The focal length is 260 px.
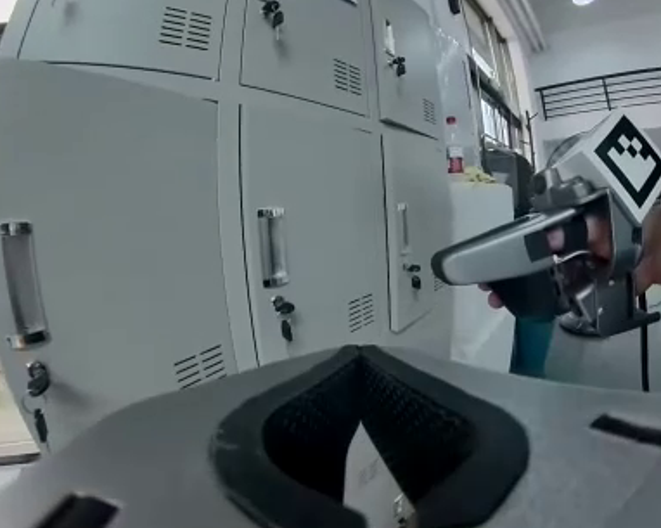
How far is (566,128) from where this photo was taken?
369.9 centimetres

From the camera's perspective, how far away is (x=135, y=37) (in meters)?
0.208

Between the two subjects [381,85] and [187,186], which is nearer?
[187,186]

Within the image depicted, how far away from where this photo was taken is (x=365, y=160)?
1.518 feet

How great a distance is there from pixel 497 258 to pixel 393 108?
0.471 metres

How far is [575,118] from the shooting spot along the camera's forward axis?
11.435ft

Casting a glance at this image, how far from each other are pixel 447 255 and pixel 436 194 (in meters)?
0.516

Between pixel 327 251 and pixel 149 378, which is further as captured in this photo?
pixel 327 251

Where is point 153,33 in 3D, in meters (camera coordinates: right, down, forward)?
(-0.234, -0.276, 0.219)

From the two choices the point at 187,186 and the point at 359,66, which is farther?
the point at 359,66

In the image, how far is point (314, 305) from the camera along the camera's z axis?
42.8cm

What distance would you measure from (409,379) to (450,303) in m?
0.729

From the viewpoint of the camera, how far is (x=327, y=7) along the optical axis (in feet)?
1.175

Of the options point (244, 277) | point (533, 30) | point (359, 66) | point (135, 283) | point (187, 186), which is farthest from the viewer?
point (533, 30)

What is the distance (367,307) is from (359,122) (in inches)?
14.11

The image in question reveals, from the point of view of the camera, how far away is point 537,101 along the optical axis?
13.334ft

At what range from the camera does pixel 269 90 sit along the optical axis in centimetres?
33.1

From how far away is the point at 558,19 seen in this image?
275.5 centimetres

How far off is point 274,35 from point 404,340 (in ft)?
2.179

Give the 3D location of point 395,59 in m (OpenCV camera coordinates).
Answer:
(0.134, -0.432, 0.440)

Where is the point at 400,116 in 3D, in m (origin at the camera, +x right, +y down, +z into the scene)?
(0.154, -0.324, 0.505)

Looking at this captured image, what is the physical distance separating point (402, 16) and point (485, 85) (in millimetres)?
3265

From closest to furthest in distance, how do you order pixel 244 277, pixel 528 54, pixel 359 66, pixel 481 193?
pixel 244 277, pixel 359 66, pixel 481 193, pixel 528 54
